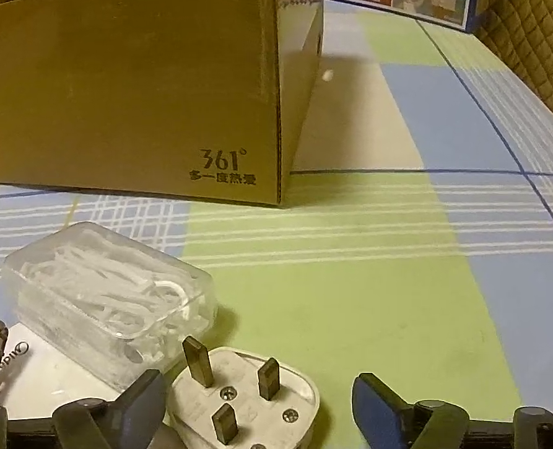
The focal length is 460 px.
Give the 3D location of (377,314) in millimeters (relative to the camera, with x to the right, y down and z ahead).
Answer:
(46, 40, 203)

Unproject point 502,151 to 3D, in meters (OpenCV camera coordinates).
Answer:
(0.164, -0.056, 0.307)

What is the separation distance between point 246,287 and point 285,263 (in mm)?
24

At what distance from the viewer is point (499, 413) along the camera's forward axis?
162mm

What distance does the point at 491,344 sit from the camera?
0.616ft

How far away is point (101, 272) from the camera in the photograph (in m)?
0.190

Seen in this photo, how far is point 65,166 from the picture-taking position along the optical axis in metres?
0.265

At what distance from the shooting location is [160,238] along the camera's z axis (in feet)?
0.802

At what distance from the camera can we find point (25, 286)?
0.582 feet

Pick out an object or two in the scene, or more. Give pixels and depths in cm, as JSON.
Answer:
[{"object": "checked tablecloth", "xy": [445, 245], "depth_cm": 23.6}, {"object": "white three-pin plug", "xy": [246, 418], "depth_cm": 14.5}, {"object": "open cardboard box", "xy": [75, 89], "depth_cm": 22.3}]

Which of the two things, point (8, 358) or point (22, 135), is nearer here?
point (8, 358)

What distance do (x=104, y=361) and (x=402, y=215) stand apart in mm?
174

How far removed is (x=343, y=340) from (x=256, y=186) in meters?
0.100

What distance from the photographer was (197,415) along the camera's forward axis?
14.7cm

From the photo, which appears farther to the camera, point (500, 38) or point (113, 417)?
point (500, 38)

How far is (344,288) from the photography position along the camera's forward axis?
0.707 ft

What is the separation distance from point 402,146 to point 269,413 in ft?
0.717

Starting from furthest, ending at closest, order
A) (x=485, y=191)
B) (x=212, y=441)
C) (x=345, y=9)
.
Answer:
(x=345, y=9) → (x=485, y=191) → (x=212, y=441)
